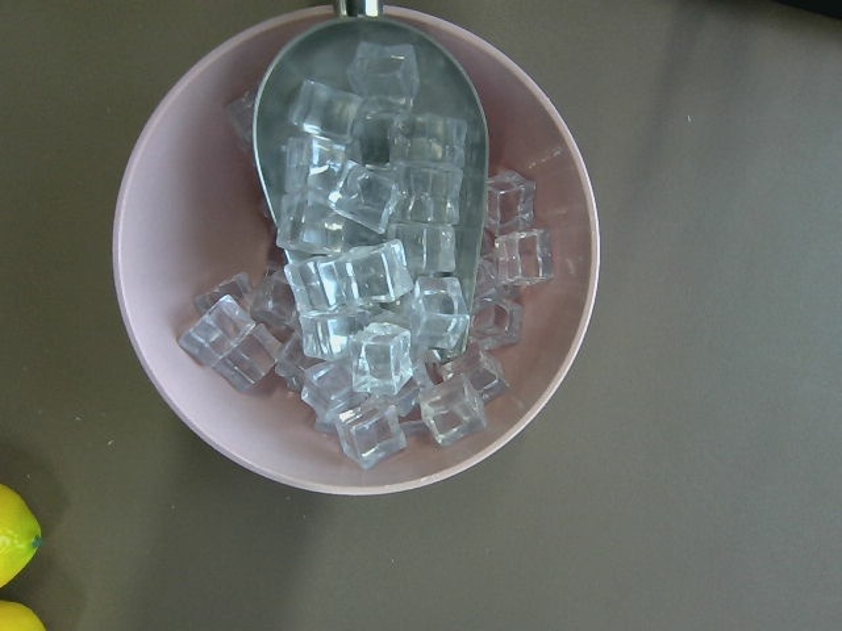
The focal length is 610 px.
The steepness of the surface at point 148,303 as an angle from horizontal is 79°.
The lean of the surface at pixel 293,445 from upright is 11°.
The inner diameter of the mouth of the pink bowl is 7.6 in.
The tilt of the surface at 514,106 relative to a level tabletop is 74°.
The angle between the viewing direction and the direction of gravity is 4°.
